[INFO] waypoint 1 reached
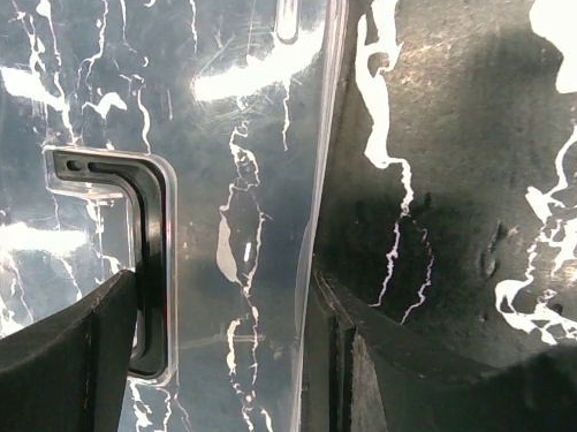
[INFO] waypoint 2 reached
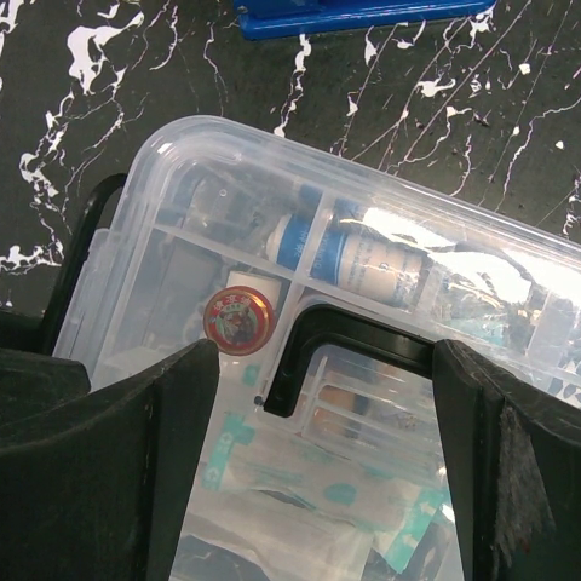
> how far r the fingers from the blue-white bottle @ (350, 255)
3.0 centimetres
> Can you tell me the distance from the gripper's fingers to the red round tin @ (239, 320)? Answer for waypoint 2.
4.1 centimetres
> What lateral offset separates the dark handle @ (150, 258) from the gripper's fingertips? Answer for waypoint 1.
3.4 centimetres left
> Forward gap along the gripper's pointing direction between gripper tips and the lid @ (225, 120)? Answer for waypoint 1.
5.2 centimetres
